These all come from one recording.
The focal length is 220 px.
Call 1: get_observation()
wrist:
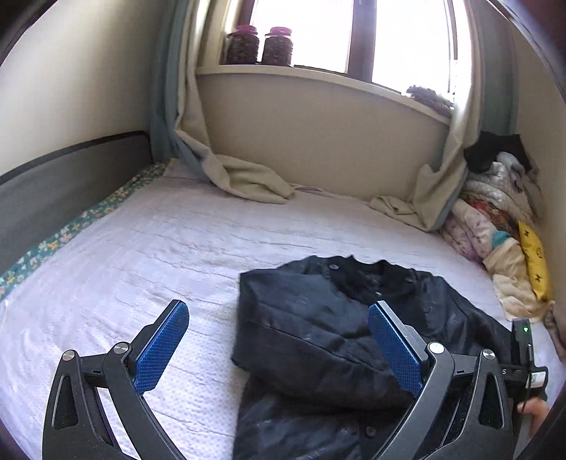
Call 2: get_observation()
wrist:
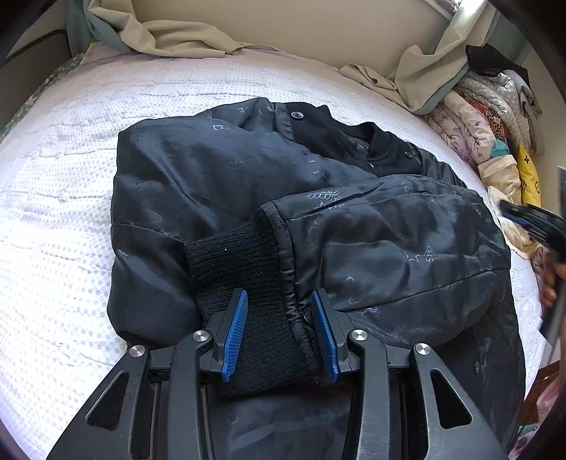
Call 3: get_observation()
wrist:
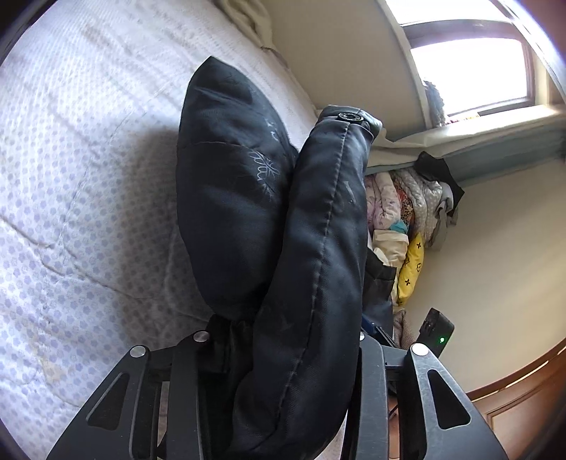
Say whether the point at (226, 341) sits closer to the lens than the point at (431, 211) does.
Yes
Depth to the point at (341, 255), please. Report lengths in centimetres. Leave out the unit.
8.0
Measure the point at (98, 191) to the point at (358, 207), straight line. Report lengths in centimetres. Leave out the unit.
14.6
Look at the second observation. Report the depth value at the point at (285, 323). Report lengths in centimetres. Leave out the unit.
10.7
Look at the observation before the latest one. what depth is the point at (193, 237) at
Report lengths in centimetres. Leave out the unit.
12.0
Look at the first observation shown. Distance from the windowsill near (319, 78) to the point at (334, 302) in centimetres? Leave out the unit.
86.1
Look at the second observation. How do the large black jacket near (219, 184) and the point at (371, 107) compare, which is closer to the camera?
large black jacket near (219, 184)
